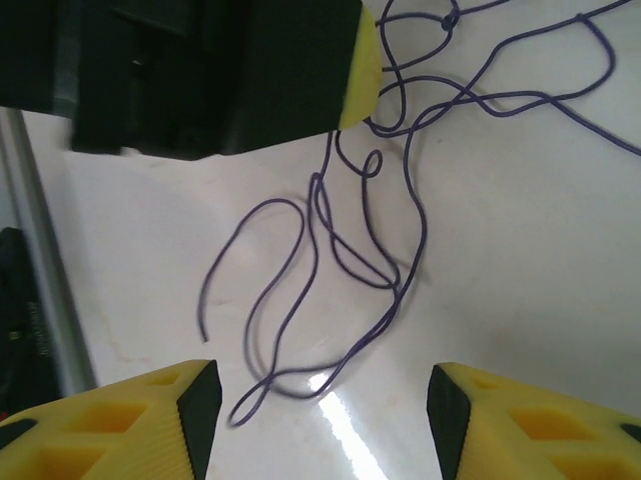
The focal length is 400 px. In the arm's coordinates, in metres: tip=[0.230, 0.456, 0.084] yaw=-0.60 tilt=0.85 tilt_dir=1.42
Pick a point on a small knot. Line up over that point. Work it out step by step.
Small knot: pixel (453, 17)
Spot straight below the gripper: (399, 369)
Error right in the picture ~ 0.033 m
Error up in the picture ~ 0.151 m
Picture right, in the arm's axes = (cos(yaw), sin(yaw)) = (cos(-0.60), sin(-0.60)) = (0.825, -0.565)
Picture up, in the arm's axes = (-sin(yaw), cos(yaw)) = (0.565, 0.825)
Move = error right * picture right + error up * picture up = 0.033 * (0.825, -0.565) + 0.151 * (0.565, 0.825) = (0.113, 0.106) m
Target = tip + move = (0.230, 0.456) + (0.113, 0.106) = (0.343, 0.562) m
Length of the move = sqrt(0.113**2 + 0.106**2) = 0.155 m
Already lined up (within 0.02 m)? 0.155 >= 0.02, so no
